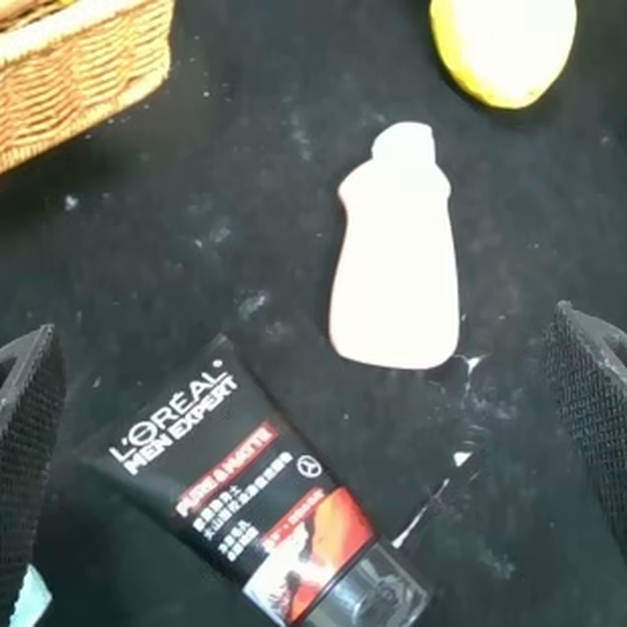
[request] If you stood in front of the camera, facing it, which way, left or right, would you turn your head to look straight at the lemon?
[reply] Left
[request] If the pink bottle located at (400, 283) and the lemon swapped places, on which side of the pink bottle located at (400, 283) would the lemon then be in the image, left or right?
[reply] Left
